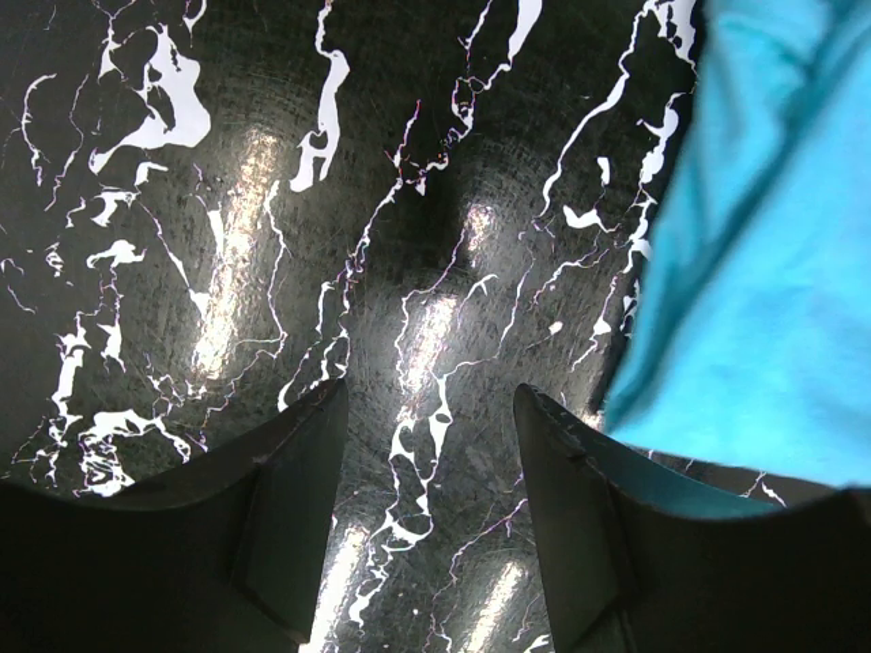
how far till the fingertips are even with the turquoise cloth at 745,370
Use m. About 0.049 m.
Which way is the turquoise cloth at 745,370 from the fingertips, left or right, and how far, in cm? Right: 13.0 cm.
